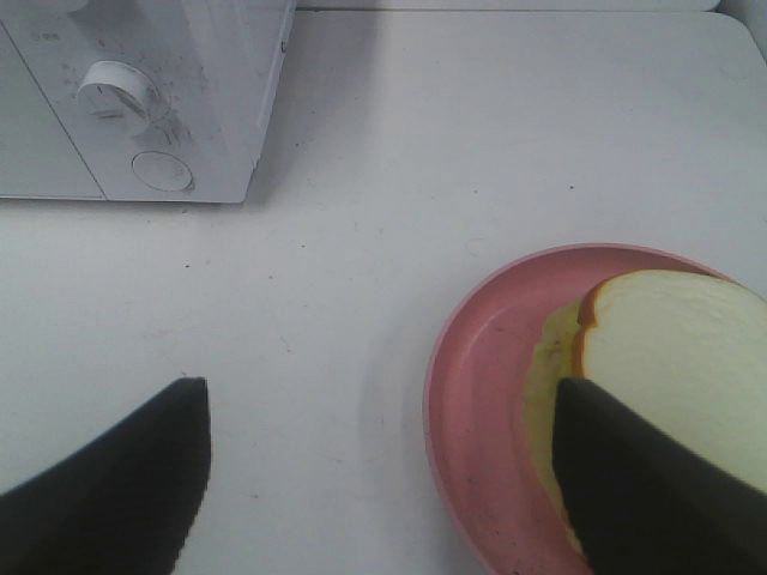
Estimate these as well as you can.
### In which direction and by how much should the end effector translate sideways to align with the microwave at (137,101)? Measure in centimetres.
12.1 to the left

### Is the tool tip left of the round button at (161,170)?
No

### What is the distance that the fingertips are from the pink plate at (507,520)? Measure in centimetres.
20.5

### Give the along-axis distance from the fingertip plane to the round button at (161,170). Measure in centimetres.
27.0

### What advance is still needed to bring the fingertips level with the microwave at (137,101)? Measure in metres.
0.217

